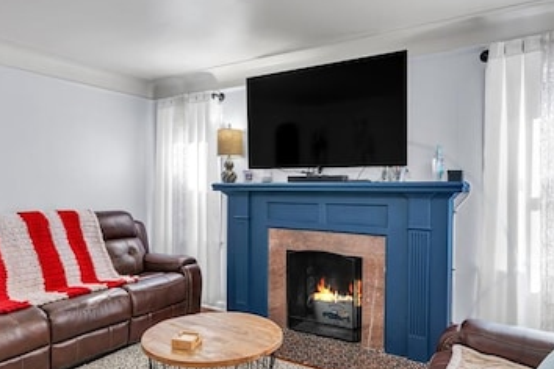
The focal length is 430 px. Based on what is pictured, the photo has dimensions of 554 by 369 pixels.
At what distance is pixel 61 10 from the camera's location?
9.43ft

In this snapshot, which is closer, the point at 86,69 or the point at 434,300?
the point at 434,300

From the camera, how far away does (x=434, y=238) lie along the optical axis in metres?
3.01

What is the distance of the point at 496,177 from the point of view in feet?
10.2

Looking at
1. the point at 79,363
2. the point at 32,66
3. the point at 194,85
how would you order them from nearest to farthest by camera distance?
the point at 79,363 < the point at 32,66 < the point at 194,85

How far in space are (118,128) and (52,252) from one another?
1660mm

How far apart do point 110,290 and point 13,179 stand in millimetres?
1399

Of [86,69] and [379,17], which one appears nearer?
[379,17]

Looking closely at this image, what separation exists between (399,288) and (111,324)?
211 cm

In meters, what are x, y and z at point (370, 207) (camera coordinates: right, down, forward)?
(0.70, 0.17, 3.29)

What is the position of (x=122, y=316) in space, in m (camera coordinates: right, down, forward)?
(-1.15, 0.98, 3.18)

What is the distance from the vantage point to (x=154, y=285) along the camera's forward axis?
346cm

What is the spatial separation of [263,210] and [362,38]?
5.43ft

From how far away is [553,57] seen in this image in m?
2.92

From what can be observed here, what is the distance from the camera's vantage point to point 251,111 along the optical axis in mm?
3928

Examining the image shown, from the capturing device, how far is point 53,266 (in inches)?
133

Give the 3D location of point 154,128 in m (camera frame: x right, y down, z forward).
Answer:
(-1.44, -0.65, 5.02)

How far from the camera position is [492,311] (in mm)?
3133

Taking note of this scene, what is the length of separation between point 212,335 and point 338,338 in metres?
1.48

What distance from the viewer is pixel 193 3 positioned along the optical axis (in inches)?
110

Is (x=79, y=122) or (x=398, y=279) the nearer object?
(x=398, y=279)

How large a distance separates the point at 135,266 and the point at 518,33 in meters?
3.61

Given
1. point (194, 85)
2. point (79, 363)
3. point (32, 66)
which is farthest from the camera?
point (194, 85)
